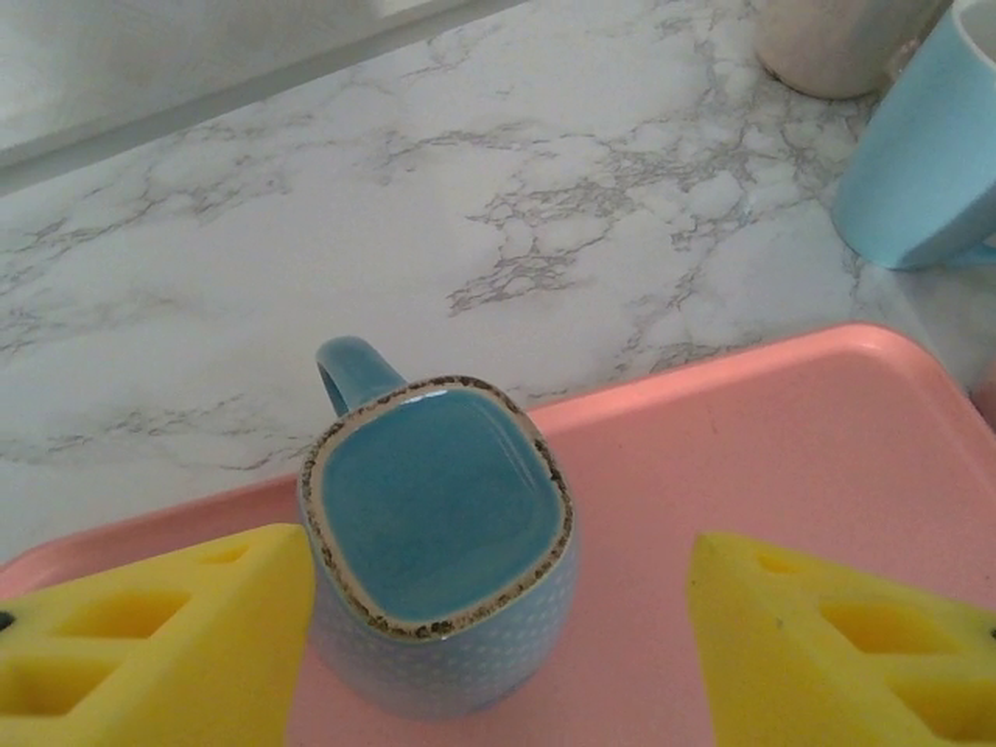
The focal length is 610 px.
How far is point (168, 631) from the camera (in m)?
0.06
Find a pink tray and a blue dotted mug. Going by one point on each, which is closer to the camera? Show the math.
Pink tray: at (732, 452), depth ≈ 24.5 cm
Blue dotted mug: at (436, 545), depth ≈ 11.6 cm
Comparison: 11.6 < 24.5
Closer to the camera: blue dotted mug
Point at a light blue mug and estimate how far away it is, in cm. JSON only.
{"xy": [934, 156], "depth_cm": 24.9}
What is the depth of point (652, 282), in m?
0.29
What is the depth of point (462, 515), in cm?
11.9
